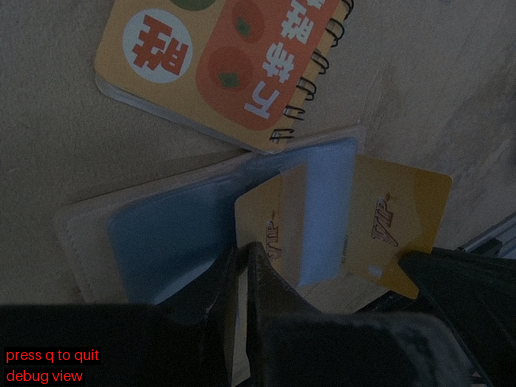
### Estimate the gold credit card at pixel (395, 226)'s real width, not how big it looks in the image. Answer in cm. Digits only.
4.8

